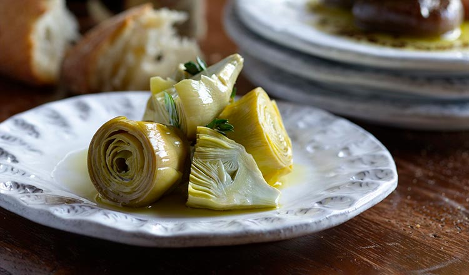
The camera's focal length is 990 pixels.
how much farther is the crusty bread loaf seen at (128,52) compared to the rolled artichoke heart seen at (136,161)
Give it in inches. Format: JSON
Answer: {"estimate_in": 8.4}
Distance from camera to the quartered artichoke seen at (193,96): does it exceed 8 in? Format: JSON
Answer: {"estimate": true}
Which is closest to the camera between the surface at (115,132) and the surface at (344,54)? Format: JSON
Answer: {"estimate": "surface at (115,132)"}
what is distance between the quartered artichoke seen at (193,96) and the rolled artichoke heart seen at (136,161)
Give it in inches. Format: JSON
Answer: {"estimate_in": 1.5}
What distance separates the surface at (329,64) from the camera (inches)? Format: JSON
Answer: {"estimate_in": 22.3}
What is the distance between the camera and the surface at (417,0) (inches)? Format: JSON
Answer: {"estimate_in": 23.4}
